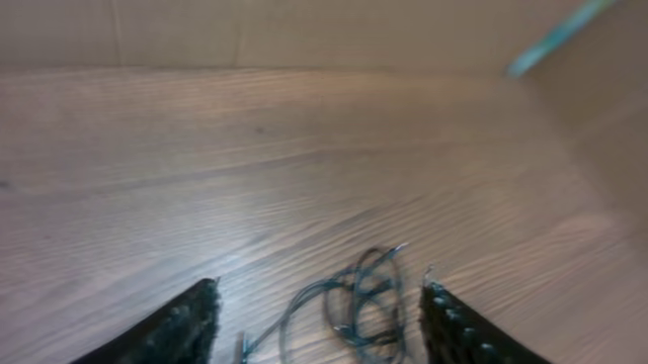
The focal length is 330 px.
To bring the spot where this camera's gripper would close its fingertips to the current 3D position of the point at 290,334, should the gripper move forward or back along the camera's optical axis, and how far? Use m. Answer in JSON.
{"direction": "forward", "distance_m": 0.253}

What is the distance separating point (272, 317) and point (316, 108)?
307 mm

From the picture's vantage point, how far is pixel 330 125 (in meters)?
0.504

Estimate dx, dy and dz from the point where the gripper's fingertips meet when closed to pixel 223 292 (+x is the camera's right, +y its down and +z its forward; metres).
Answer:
(-0.105, 0.081, 0.247)

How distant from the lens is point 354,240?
43.0cm

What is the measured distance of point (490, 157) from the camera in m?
0.623

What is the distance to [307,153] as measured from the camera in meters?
0.464

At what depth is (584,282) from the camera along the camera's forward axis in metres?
0.564

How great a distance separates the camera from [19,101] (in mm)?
350

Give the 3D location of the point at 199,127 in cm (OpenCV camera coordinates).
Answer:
(-15.9, -7.0, 41.8)

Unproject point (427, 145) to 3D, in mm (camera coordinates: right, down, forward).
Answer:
(178, -65, 569)

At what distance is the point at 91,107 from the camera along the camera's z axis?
37.7 cm

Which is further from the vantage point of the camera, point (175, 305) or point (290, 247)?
point (290, 247)

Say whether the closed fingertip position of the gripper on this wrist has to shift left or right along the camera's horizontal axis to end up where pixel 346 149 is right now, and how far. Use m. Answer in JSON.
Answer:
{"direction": "right", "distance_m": 0.034}

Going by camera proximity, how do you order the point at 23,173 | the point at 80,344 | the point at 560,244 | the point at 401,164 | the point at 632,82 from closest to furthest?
1. the point at 80,344
2. the point at 23,173
3. the point at 401,164
4. the point at 560,244
5. the point at 632,82

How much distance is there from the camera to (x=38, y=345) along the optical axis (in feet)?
0.887

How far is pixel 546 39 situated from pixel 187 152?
0.801 metres

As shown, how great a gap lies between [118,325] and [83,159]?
0.178 m

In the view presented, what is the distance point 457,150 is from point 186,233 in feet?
1.542

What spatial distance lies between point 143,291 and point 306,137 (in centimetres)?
27.8

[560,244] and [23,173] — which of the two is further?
[560,244]

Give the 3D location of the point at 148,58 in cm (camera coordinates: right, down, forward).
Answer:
(-22.6, -15.9, 41.7)

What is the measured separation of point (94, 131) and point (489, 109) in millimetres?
700

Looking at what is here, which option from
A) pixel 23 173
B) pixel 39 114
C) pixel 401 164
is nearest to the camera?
pixel 23 173

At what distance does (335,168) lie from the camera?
47.1 centimetres

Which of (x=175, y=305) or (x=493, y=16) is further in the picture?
(x=493, y=16)

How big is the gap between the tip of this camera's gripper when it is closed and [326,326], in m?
0.300
